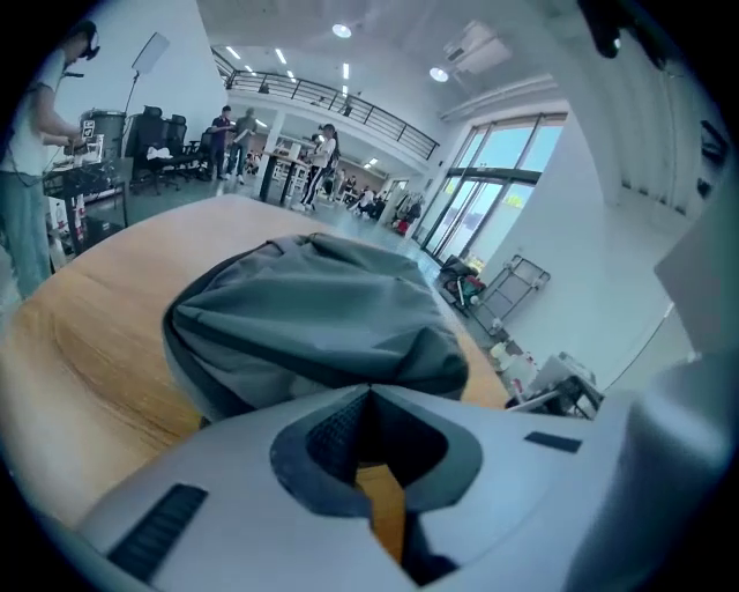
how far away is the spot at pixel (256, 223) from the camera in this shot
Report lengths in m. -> The spot at pixel (256, 223) sits about 0.5 meters away.
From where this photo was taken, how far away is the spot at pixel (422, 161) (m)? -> It's 4.8 meters away.
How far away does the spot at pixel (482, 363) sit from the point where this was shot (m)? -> Roughly 0.4 meters from the viewpoint.
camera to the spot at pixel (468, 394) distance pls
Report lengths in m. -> Somewhere near 0.3 meters.
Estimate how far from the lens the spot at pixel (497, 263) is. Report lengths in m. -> That's 2.4 meters.
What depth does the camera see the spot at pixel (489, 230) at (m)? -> Somewhere near 3.0 meters.
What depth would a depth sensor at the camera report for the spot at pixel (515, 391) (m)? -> Looks like 1.5 meters.
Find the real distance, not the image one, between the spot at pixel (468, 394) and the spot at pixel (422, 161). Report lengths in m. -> Estimated: 6.8 meters.
